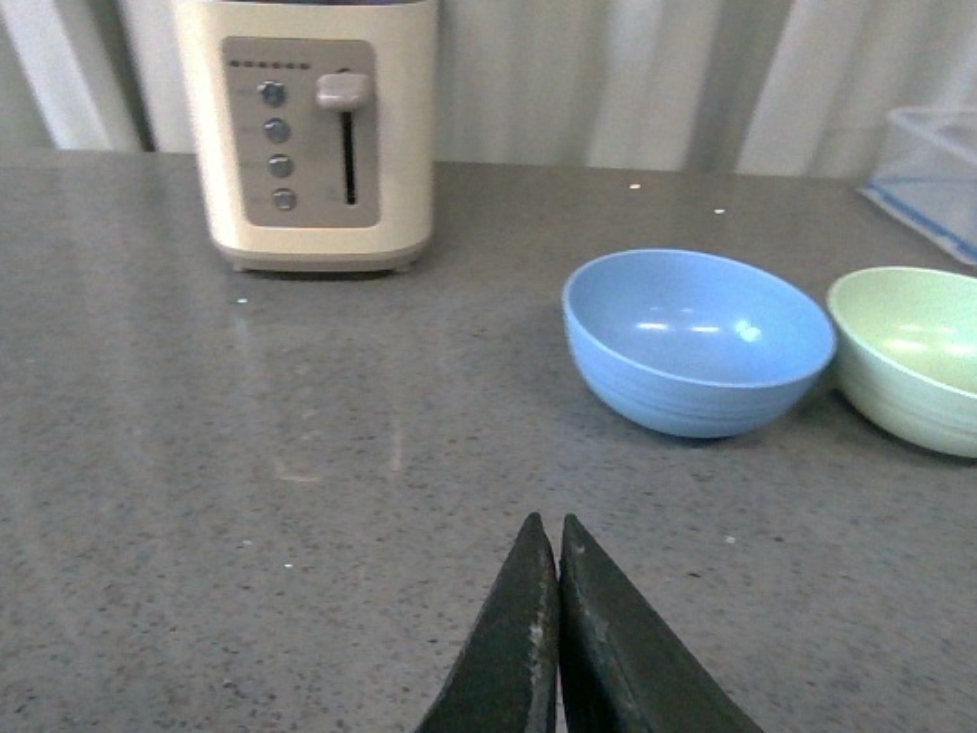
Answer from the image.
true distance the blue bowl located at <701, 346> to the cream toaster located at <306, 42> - 28.1 cm
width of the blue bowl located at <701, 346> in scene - 13.0 cm
